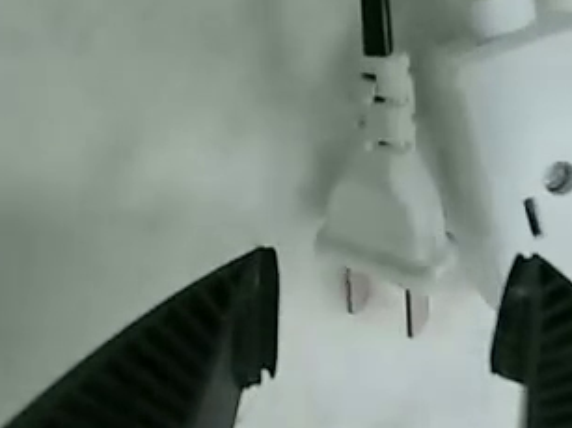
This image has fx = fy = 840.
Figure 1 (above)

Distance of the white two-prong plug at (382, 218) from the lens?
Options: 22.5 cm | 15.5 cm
15.5 cm
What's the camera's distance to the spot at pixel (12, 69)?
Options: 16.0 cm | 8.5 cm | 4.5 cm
16.0 cm
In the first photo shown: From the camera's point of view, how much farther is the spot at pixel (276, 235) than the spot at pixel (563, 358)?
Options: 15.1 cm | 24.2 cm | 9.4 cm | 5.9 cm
5.9 cm
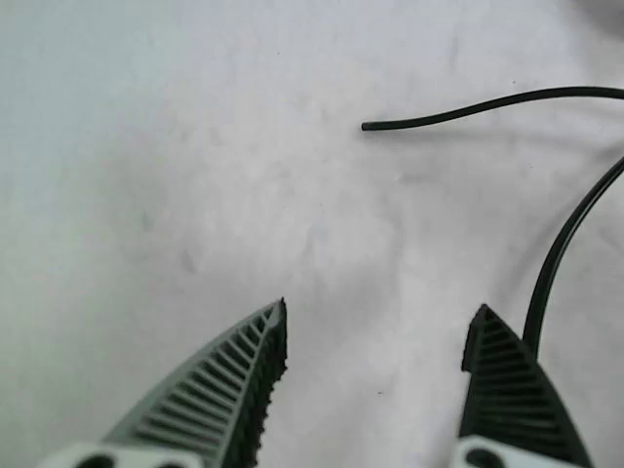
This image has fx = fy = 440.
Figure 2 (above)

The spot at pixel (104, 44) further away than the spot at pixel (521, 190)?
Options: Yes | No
Yes
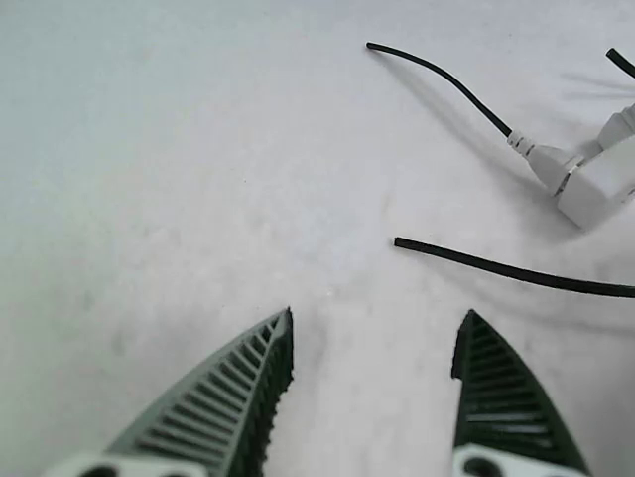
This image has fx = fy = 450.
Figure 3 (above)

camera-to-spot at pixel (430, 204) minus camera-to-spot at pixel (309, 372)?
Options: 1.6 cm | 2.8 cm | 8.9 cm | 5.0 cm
5.0 cm
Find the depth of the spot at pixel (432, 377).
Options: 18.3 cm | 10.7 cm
18.3 cm
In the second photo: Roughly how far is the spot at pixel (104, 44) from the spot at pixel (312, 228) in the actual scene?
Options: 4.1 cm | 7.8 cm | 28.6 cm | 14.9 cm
14.9 cm
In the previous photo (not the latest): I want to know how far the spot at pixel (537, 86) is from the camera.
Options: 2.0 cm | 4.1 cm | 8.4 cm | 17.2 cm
17.2 cm
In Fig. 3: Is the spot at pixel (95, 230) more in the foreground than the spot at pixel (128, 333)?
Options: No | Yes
No
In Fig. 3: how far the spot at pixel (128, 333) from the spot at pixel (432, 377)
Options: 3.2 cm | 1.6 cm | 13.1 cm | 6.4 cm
13.1 cm
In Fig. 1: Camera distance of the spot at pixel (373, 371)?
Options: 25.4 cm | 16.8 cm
16.8 cm
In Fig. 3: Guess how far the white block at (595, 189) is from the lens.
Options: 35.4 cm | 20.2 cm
20.2 cm
